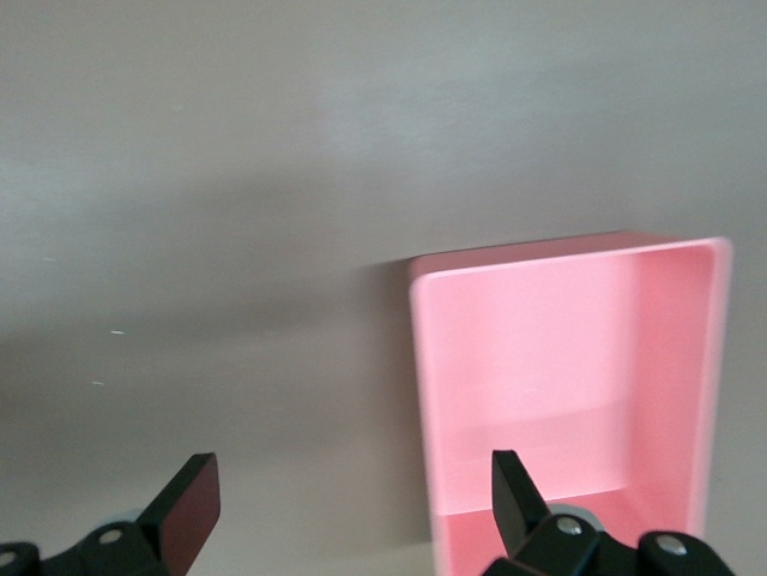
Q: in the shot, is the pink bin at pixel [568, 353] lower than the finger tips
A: no
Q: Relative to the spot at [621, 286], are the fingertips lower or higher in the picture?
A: lower
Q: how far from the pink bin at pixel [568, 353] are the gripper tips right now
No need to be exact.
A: 15 inches
